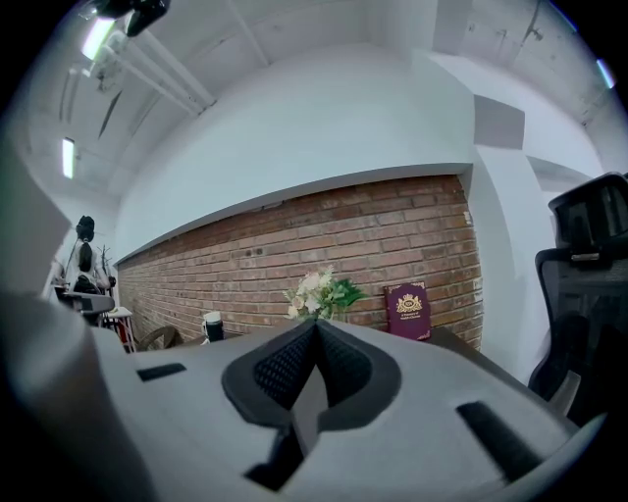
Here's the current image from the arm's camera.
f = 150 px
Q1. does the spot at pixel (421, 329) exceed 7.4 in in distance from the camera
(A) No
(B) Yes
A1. (B) Yes

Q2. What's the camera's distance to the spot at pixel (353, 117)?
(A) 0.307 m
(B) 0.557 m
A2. (B) 0.557 m

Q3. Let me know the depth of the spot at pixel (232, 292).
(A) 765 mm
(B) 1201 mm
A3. (A) 765 mm

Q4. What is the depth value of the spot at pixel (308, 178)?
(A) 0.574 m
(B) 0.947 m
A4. (A) 0.574 m

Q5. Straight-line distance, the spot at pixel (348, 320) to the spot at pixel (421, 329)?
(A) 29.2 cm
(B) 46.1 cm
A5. (A) 29.2 cm

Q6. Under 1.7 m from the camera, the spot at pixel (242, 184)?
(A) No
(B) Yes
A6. (B) Yes

